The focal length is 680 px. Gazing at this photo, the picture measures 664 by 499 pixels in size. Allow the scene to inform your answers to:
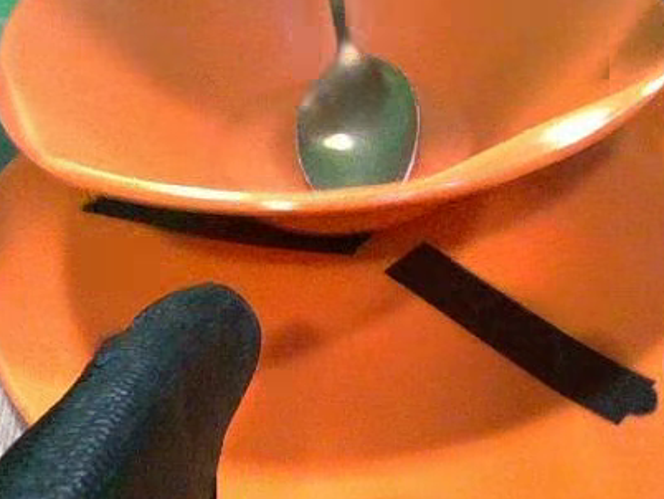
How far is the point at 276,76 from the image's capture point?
23.7 centimetres

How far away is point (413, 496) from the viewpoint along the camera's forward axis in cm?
13.1

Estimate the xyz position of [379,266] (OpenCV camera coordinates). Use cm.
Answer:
(1.3, 0.5, 18.2)

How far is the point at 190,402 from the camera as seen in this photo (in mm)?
78

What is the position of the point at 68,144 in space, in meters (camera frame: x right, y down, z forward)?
(-0.060, -0.024, 0.162)

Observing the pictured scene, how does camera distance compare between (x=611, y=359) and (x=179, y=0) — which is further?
(x=179, y=0)

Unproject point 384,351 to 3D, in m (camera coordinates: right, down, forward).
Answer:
(0.013, 0.025, 0.163)

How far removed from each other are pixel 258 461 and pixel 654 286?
10.4 centimetres

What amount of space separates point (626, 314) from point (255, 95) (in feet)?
0.466

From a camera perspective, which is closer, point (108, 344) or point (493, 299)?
point (108, 344)

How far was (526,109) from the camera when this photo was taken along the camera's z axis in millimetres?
198

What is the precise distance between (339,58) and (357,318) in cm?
8.3

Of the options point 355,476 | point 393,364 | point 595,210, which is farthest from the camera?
point 595,210

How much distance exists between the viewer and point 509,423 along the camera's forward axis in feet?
0.467

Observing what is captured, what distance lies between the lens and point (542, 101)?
0.193 meters

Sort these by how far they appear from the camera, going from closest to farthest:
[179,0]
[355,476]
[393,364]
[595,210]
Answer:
[355,476], [393,364], [595,210], [179,0]

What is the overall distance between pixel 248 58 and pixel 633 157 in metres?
0.131

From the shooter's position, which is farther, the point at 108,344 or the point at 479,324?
the point at 479,324

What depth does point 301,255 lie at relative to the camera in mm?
188

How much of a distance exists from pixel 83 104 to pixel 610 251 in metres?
0.146

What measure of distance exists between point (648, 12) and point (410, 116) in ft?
0.232

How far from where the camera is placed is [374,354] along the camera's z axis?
0.534 feet

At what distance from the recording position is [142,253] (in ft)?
0.628
